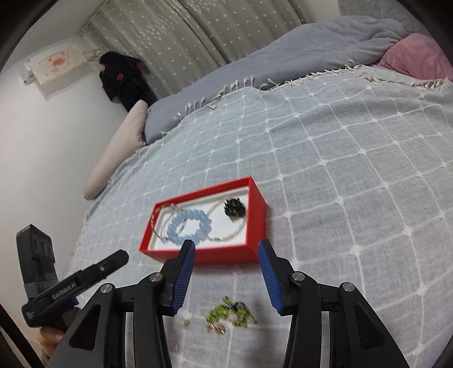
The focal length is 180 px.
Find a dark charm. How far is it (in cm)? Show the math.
Position in the image: (235, 209)
Edges: (234, 198), (234, 217)
Apparent span = 217 - 198 = 19 px
Real span ~ 2.3 cm
Distance = focal length * real span / apparent span = 180 * 2.3 / 19 = 21.8 cm
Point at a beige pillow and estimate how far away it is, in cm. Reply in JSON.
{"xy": [126, 141], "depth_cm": 76.5}
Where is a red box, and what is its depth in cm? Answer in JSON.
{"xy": [238, 253], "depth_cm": 17.8}
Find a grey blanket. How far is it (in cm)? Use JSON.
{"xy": [348, 158], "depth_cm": 21.1}
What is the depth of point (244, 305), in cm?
17.0
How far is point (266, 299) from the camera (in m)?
0.167
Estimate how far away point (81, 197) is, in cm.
121.4
